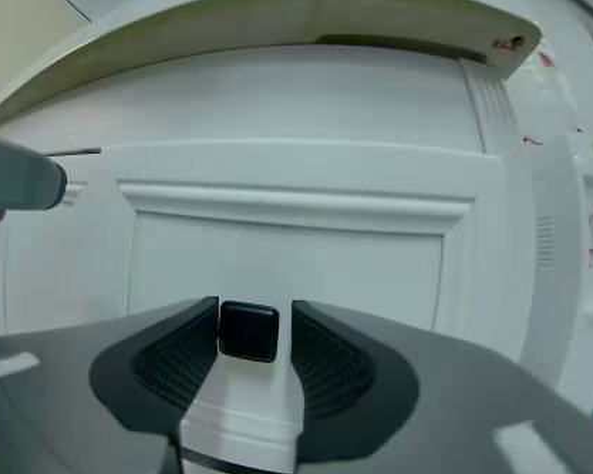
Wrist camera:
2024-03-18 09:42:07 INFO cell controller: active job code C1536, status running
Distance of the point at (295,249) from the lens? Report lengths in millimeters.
Approximately 135 mm.
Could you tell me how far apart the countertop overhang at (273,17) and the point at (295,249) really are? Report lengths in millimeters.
The distance is about 171 mm.
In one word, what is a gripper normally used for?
Grasping
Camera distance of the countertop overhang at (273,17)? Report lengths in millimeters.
Estimated at 110 mm.
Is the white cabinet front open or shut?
The white cabinet front is shut.
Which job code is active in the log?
The active job code is C1536.
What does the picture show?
A gripper with two dark-padded fingers is in front of a white panelled cabinet, with a small black square object between the fingers.
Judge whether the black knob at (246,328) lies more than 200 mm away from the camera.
No
